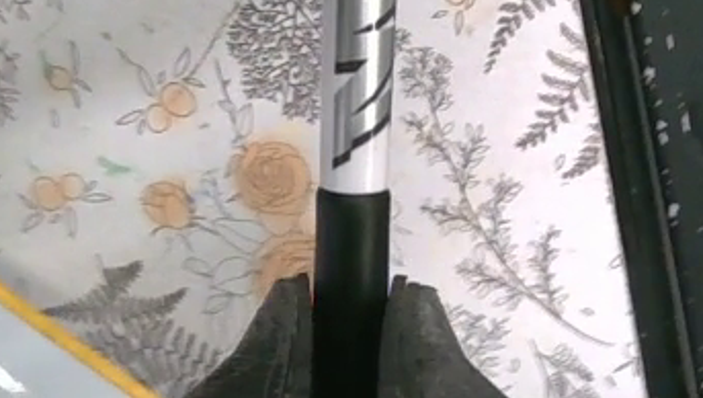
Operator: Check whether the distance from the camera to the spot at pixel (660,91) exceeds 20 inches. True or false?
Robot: false
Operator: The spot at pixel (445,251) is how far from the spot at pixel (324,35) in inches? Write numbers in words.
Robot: eight inches
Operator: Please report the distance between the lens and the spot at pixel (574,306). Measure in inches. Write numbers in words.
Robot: thirteen inches
